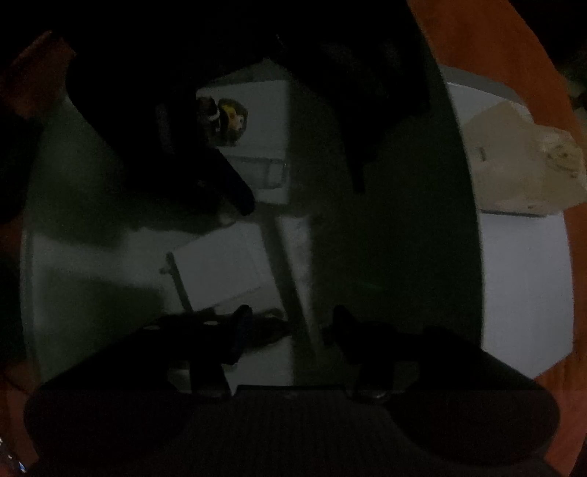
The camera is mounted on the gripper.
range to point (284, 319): 19.9 cm
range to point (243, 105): 21.6 cm
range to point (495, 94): 22.9 cm
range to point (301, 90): 21.9 cm
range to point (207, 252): 19.3 cm
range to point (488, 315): 19.0 cm
